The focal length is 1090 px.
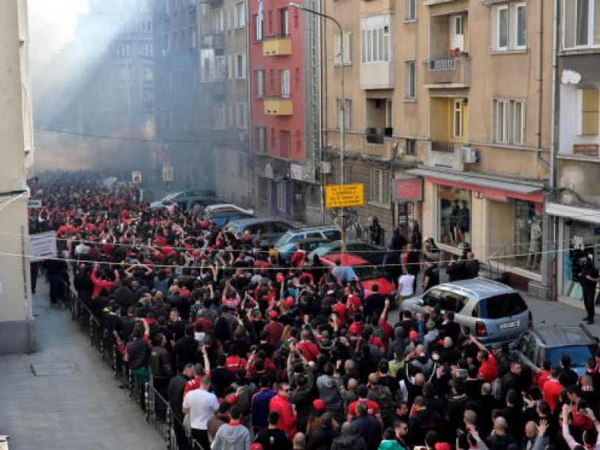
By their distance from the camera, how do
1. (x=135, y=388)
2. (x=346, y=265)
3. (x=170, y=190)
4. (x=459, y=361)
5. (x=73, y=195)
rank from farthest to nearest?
1. (x=170, y=190)
2. (x=73, y=195)
3. (x=346, y=265)
4. (x=135, y=388)
5. (x=459, y=361)

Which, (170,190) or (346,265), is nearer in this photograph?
(346,265)

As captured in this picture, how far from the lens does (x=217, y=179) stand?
65.7m

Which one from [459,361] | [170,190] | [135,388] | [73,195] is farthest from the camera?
[170,190]

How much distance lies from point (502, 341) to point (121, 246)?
11755mm

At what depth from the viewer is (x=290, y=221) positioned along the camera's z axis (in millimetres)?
49784

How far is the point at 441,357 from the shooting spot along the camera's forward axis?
15.9 meters

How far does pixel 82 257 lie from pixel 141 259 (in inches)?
61.9

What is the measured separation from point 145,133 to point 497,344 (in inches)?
2354

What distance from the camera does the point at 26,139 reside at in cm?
2727

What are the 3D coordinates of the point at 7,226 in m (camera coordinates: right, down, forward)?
(-6.14, 0.04, 22.87)

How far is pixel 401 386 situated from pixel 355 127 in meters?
27.2

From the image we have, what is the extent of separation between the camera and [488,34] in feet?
101

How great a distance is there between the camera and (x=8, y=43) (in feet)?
75.6

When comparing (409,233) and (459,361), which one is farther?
(409,233)

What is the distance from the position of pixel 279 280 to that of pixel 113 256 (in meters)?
6.39

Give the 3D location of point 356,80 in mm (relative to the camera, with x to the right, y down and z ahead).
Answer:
(2131, -5433, 41021)

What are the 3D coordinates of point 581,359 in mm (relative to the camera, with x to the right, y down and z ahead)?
(4415, 2111, 17073)

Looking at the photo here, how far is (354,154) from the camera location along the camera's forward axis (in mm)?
41522

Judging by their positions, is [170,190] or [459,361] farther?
[170,190]

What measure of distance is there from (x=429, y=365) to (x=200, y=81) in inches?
2042

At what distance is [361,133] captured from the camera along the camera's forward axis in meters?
40.6

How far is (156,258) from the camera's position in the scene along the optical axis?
91.1ft
